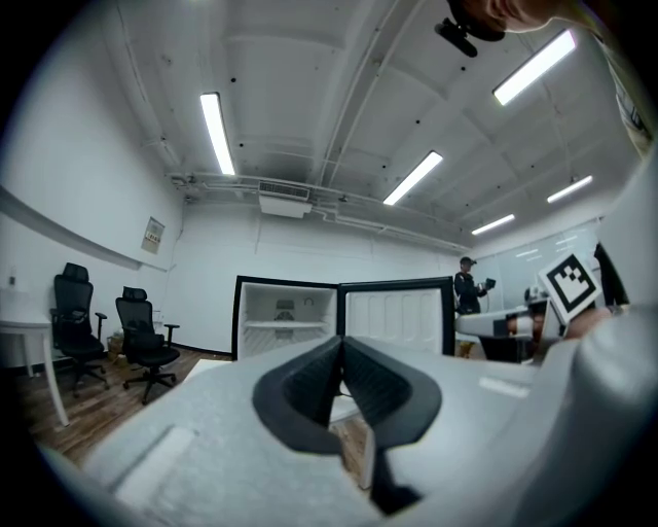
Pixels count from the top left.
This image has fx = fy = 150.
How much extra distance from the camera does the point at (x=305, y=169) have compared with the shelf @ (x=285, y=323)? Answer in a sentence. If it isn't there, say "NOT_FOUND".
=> The distance from the camera to the point at (x=305, y=169) exceeds that to the shelf @ (x=285, y=323) by 1.93m.
